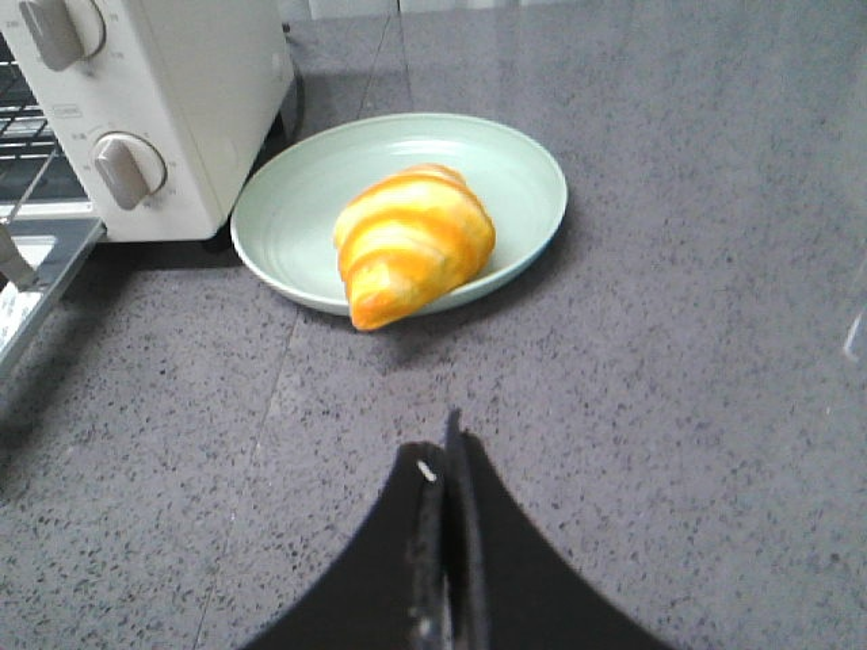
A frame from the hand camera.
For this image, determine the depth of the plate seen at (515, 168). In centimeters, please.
approx. 42.5 cm
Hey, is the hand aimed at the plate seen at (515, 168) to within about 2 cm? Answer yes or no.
no
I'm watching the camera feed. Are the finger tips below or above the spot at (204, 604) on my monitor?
above
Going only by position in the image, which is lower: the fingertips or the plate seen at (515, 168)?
the fingertips
